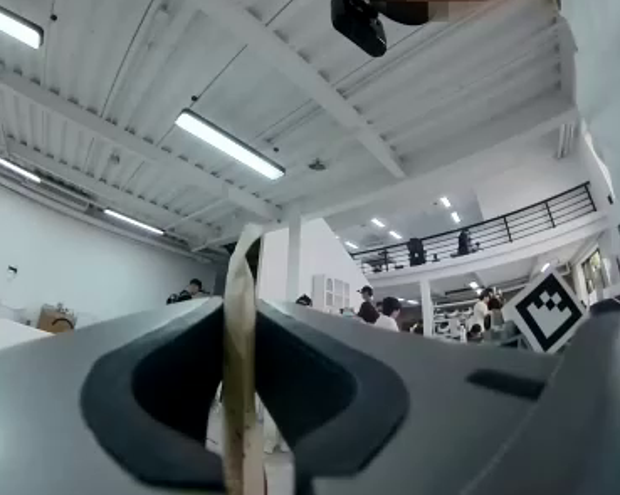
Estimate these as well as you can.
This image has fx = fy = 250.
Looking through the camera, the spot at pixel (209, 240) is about 181.3 in away.
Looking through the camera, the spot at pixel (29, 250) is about 105.5 in away.
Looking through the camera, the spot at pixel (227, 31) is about 49.5 in away.
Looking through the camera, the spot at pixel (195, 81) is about 64.3 in away.
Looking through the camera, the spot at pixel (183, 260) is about 194.6 in away.
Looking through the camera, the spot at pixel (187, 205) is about 155.9 in away.
